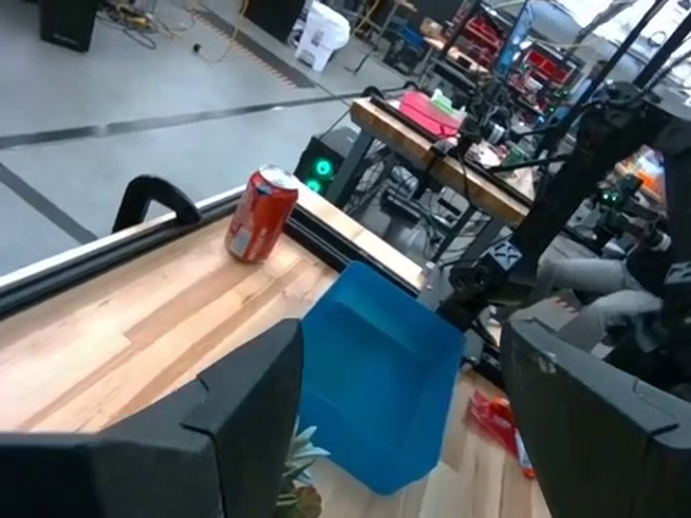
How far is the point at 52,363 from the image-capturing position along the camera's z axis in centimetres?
40.1

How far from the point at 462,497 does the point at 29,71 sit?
114.14 inches

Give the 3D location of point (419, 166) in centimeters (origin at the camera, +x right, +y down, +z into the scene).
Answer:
(26.8, -33.4, 167.3)

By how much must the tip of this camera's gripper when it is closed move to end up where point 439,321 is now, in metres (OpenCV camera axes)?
(0.115, 0.066, 0.525)

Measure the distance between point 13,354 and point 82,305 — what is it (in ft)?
0.257

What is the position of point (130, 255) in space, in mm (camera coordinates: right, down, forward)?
(-242, -4, 534)

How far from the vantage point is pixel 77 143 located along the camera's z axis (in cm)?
218.1

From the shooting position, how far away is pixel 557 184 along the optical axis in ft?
1.931

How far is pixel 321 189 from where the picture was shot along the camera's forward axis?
226.6 centimetres

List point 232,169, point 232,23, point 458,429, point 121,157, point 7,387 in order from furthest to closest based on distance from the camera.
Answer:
point 232,23 > point 232,169 > point 121,157 > point 458,429 > point 7,387

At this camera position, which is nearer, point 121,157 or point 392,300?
point 392,300

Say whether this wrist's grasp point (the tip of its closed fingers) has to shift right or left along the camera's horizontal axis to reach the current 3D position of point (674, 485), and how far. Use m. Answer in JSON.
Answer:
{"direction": "right", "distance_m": 0.025}

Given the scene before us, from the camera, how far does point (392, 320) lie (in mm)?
653

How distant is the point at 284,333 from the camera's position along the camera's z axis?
0.313ft

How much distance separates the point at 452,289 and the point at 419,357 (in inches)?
5.80

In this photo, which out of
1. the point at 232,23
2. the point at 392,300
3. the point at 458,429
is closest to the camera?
the point at 458,429

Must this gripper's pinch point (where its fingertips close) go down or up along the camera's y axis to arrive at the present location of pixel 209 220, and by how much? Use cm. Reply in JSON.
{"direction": "up", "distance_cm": 7.3}

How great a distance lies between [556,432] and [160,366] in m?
0.433

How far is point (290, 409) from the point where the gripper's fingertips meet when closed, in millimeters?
32

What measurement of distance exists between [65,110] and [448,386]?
2.512 meters

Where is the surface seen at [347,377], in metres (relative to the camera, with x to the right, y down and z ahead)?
(0.003, 0.142, 0.558)

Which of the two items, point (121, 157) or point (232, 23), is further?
point (232, 23)

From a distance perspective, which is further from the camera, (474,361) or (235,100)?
(235,100)

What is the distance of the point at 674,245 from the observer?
468 mm

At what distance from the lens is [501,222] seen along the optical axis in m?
1.552

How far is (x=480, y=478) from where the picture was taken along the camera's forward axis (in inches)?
20.87

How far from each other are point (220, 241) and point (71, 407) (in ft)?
1.006
